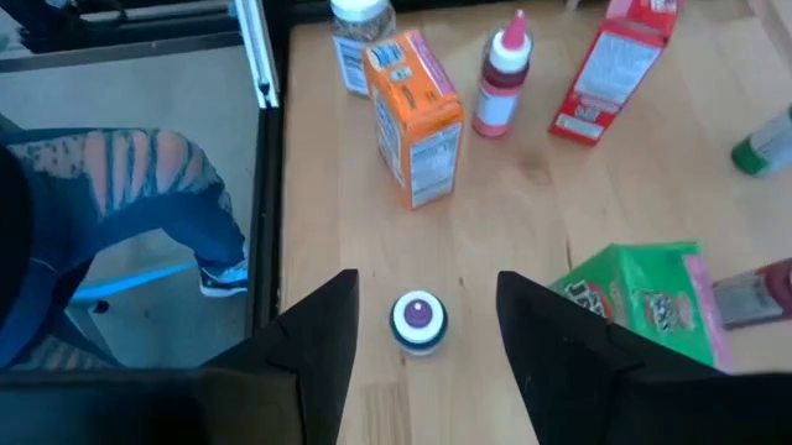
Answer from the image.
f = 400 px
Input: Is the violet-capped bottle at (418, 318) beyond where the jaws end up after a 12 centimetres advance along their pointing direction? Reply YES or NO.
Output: NO
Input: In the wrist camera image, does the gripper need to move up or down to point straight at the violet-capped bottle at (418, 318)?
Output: Down
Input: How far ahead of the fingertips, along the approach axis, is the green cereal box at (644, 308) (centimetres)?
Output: ~6.3 centimetres
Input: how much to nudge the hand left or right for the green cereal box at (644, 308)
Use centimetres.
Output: 10.5 centimetres to the right
